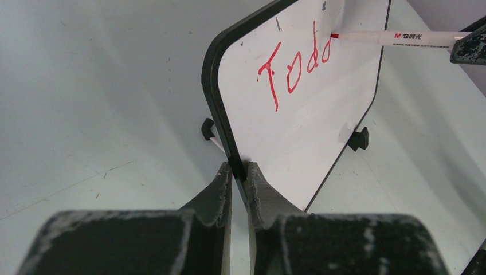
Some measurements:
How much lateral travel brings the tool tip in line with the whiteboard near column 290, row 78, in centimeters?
3.1 centimeters to the right
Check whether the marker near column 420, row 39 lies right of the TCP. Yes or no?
yes
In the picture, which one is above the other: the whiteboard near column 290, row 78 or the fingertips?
the whiteboard near column 290, row 78
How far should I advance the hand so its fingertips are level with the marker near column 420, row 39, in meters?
0.064 meters
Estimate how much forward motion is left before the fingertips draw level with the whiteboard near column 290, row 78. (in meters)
0.048 meters
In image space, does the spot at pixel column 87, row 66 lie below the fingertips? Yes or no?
no
